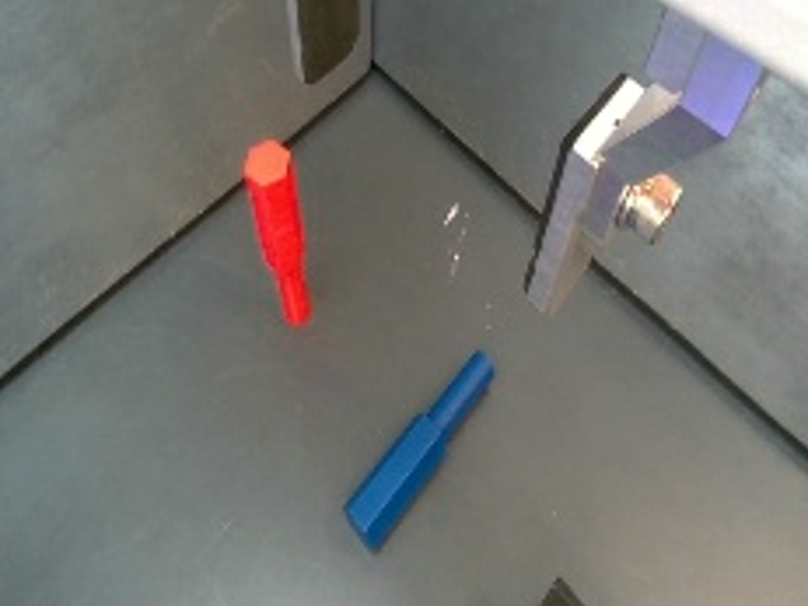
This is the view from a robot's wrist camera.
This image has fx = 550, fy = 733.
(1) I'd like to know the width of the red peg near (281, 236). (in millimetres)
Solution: 21 mm.
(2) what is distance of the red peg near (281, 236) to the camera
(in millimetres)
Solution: 279 mm.
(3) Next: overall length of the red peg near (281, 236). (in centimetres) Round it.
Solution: 10 cm.
